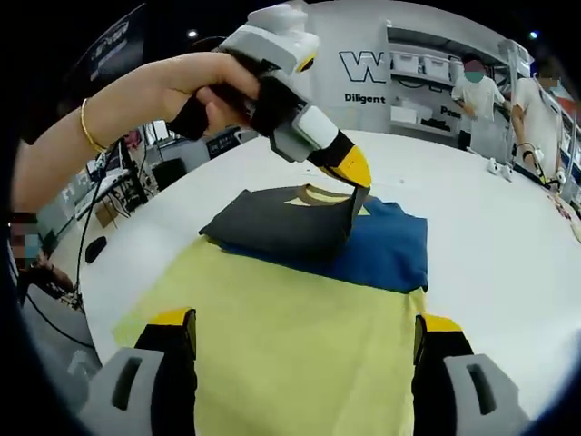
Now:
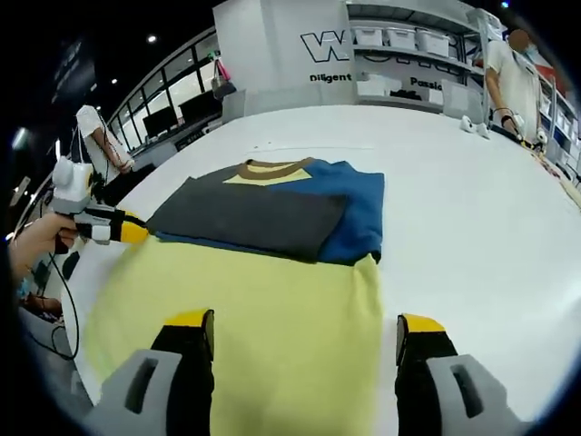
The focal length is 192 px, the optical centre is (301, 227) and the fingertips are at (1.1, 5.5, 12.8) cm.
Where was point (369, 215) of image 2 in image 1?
[416, 255]
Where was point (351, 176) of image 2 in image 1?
[402, 218]
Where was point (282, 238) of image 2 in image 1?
[338, 264]
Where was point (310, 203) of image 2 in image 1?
[368, 237]
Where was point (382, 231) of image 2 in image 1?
[427, 270]
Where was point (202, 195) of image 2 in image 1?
[262, 211]
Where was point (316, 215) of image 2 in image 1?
[372, 248]
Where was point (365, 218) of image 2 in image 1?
[413, 257]
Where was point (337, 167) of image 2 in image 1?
[390, 208]
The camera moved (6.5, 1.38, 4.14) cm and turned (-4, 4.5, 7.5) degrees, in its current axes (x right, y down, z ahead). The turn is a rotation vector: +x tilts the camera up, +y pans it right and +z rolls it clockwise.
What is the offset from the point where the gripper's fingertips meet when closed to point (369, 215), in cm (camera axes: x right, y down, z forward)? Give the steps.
Match in image 1: (416, 255)
Lens distortion: too large to triangulate
Estimated depth ≈ 17.7 cm
Right of the camera ≈ 6.5 cm
Down from the camera ≈ -1.1 cm
Offset = (right, down, depth) - fingertips = (6.5, -1.1, 17.7) - (1.1, 5.5, 12.8) = (5.4, -6.6, 4.9) cm
Between the fingers? no
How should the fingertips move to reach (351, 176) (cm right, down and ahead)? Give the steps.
Match in image 1: (402, 218)
Lens distortion: too large to triangulate
Estimated depth ≈ 24.1 cm
Right of the camera ≈ 6.6 cm
Down from the camera ≈ -6.7 cm
Offset = (right, down, depth) - fingertips = (6.6, -6.7, 24.1) - (1.1, 5.5, 12.8) = (5.5, -12.2, 11.3) cm
Between the fingers? no
